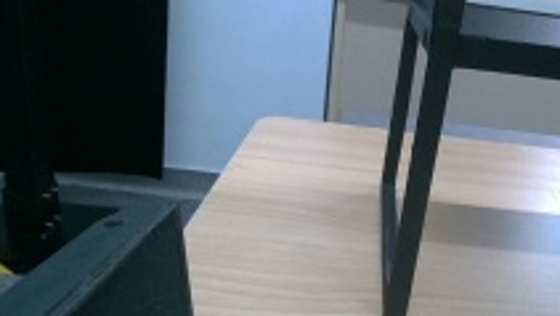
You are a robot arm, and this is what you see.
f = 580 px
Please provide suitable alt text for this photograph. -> A dark frame stands on a pale wooden tabletop.
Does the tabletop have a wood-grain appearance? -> Yes, it does.
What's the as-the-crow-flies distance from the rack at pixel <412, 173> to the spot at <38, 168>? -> 134.8 cm
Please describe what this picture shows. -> The picture shows a light wood-toned tabletop with a dark frame standing on it, dark equipment in the left foreground, and a pale panel in the background.
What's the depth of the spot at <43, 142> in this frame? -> 148.3 cm
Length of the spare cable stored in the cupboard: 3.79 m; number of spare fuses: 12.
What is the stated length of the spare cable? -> The stated length of the spare cable is 3.79 m.
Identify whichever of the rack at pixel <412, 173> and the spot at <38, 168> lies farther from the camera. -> the spot at <38, 168>
